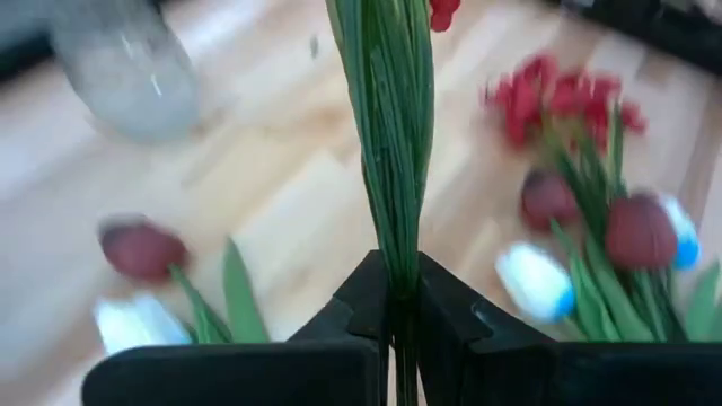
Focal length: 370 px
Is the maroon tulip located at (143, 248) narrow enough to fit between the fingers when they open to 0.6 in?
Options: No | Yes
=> No
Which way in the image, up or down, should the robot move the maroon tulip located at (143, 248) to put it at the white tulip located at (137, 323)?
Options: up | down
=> down
